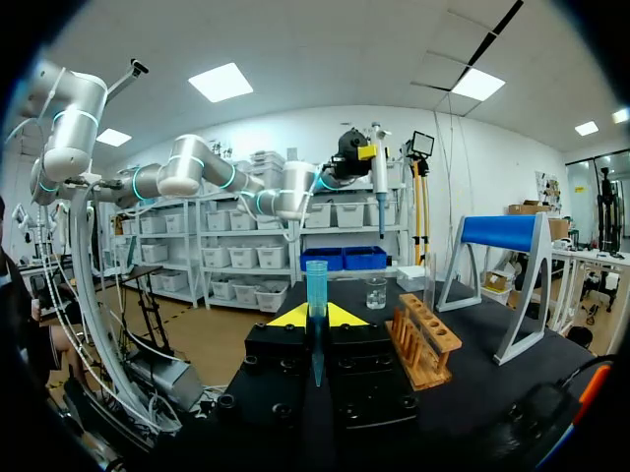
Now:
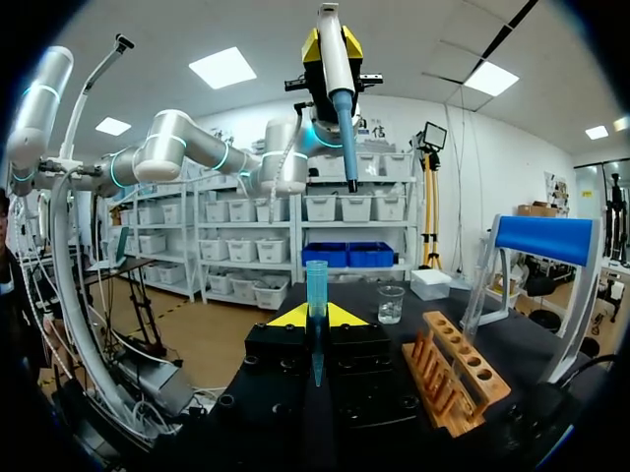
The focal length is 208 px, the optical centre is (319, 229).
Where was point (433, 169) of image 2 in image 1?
[422, 175]
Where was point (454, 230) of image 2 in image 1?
[445, 232]
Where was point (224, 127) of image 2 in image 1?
[223, 139]
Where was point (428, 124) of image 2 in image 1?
[416, 133]
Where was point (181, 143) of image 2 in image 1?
[200, 163]
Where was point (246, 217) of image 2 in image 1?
[246, 226]
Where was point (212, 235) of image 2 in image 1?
[213, 243]
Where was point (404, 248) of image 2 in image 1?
[397, 251]
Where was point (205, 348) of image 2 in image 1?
[211, 350]
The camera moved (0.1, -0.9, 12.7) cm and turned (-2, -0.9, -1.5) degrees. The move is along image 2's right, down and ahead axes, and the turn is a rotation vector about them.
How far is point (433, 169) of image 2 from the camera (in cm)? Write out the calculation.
Same point in image 1: (422, 175)
Lens distortion: too large to triangulate
Estimated depth ≈ 184.8 cm
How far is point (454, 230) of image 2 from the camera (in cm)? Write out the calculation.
Same point in image 1: (445, 232)
Lens distortion: too large to triangulate
Estimated depth ≈ 227.3 cm
